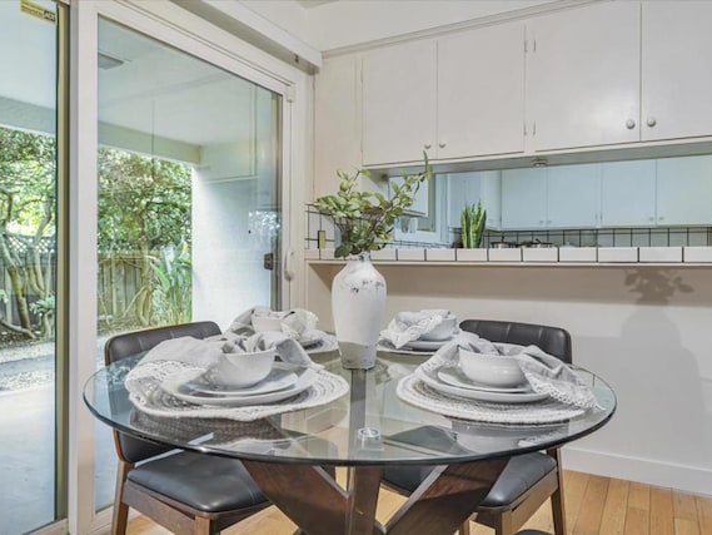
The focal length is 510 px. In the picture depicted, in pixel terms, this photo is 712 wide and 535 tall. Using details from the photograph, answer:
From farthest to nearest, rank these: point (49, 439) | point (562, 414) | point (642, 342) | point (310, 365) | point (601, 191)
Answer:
point (601, 191), point (642, 342), point (49, 439), point (310, 365), point (562, 414)

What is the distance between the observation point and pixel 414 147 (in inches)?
106

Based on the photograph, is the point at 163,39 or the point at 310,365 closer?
the point at 310,365

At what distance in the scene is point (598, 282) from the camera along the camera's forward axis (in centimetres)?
244

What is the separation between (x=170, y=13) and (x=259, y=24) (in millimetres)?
477

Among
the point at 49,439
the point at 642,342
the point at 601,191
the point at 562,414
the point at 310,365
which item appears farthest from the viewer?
the point at 601,191

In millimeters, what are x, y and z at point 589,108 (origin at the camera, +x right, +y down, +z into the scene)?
(1061, -720, 2286)

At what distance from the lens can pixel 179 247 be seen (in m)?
2.26

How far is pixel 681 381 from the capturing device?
2279 mm

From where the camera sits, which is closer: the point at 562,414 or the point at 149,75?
the point at 562,414

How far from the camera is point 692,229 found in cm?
382

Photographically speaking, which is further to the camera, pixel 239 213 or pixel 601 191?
pixel 601 191

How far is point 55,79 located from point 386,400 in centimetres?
164

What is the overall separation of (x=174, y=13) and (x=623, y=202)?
11.3 feet

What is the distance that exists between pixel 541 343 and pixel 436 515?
814 millimetres

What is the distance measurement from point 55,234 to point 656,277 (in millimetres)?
2495

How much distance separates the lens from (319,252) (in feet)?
9.72

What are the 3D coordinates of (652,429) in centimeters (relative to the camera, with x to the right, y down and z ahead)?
(138, 75, 234)

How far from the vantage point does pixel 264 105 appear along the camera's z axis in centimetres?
279

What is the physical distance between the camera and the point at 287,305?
9.39 feet

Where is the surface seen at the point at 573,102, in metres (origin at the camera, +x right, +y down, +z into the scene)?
(1.00, -0.76, 2.32)

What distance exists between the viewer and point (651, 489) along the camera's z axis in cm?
227

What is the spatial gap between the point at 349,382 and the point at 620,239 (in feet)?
12.2
